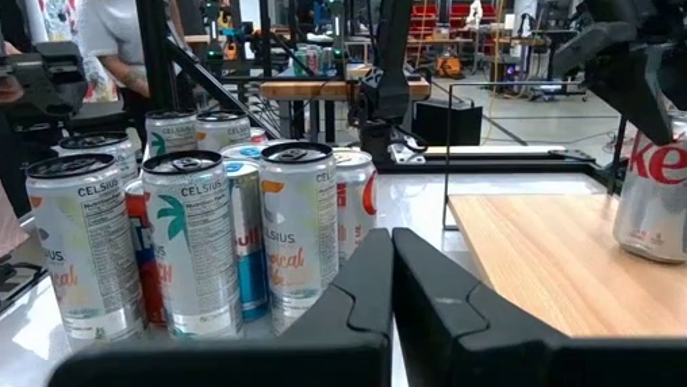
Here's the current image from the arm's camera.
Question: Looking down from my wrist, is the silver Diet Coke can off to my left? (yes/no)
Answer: No

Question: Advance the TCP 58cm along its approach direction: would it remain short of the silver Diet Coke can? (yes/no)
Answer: No

